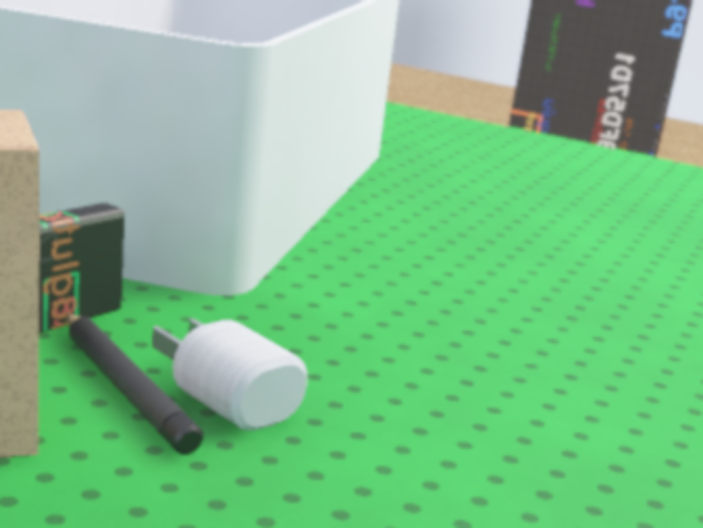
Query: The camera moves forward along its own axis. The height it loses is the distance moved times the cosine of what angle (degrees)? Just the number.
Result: 71
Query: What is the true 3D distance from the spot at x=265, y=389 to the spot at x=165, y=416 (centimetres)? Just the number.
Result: 2.7
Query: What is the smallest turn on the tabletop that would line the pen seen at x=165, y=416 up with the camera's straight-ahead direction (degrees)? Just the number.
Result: 35
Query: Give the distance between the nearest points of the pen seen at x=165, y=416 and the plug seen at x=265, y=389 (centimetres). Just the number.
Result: 0.6
